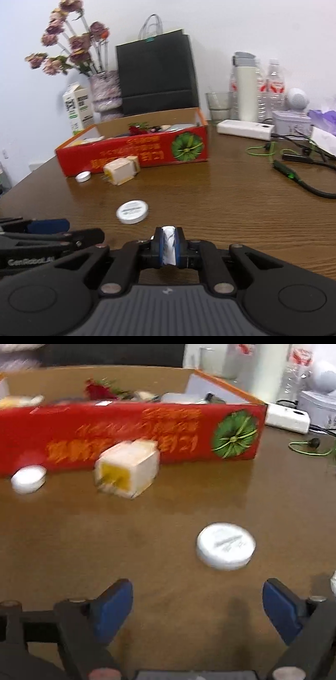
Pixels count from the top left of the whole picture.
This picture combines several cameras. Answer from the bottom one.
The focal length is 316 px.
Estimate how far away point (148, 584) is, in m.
0.19
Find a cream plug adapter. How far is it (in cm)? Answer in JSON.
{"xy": [126, 468], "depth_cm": 25.6}
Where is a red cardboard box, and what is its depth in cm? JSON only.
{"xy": [113, 436], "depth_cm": 29.0}
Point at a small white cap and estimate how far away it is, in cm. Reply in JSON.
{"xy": [29, 479], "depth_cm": 25.5}
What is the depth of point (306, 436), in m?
0.51
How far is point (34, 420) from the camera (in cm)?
24.9
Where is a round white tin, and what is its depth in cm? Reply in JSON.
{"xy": [225, 546], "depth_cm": 21.9}
